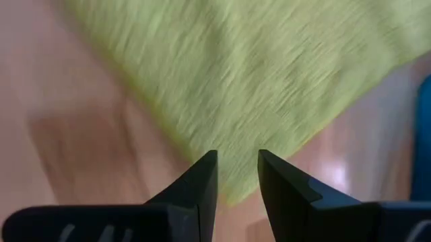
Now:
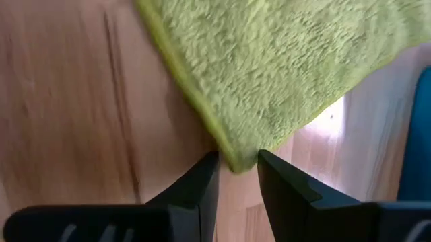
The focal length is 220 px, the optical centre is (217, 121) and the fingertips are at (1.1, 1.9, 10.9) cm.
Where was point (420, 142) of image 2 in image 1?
[425, 148]
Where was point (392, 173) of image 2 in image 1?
[400, 178]
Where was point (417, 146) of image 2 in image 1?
[424, 151]
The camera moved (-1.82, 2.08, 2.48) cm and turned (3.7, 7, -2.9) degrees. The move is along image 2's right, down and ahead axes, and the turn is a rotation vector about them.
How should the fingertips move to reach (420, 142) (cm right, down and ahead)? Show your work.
In image 1: (425, 148)
Lens distortion: small
With the camera's turn undone = (425, 148) rotated by (-3.7, -7, 2.9) degrees = (379, 168)
Shift in x = 379 - 420 = -41 px
Pixels from centre = 379 - 217 = 162 px
Depth = (focal length · move right - pixels from centre · move ahead) / shift = (220 · (-1.82) - 162 · 2.48) / (-41) = (-400.4 - 401.76) / (-41) = -802.16 / (-41) = 19.6 cm
Right of the camera ≈ 18.4 cm
Down from the camera ≈ 1.8 cm
Offset = (right, down, depth) - fingertips = (18.4, 1.8, 19.6) - (1.1, 1.9, 10.9) = (17.3, -0.1, 8.7) cm
Between the fingers? no
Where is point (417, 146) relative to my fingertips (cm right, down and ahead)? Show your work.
In image 1: (424, 151)
Lens distortion: small
With the camera's turn undone = (424, 151) rotated by (-3.7, -7, 2.9) degrees = (378, 171)
Shift in x = 378 - 417 = -39 px
Pixels from centre = 378 - 217 = 161 px
Depth = (focal length · move right - pixels from centre · move ahead) / shift = (220 · (-1.82) - 161 · 2.48) / (-39) = (-400.4 - 399.28) / (-39) = -799.68 / (-39) = 20.5 cm
Right of the camera ≈ 19.0 cm
Down from the camera ≈ 2.3 cm
Offset = (right, down, depth) - fingertips = (19.0, 2.3, 20.5) - (1.1, 1.9, 10.9) = (17.9, 0.4, 9.6) cm
Between the fingers? no
